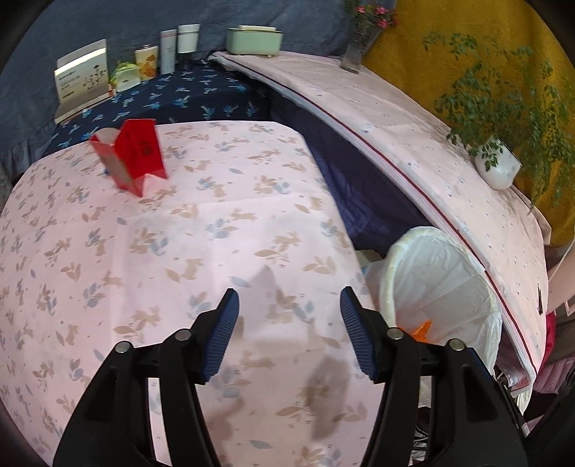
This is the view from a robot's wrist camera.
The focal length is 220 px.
Question: Please tell me whether the orange wrapper near (421, 329) or the point at (349, 370) is farther from the camera.
Answer: orange wrapper near (421, 329)

Question: camera to the red paper carton longer than camera to the point at (419, 201)? (yes/no)
Answer: No

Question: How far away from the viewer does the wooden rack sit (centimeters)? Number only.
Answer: Not in the image

Question: Between the point at (231, 73) and the point at (436, 317), how far is it (centimeters)? Number only.
Answer: 95.0

Question: Compute the depth of the white-lined trash bin in camera coordinates. In centimeters, please. Number only.
Answer: 31.6

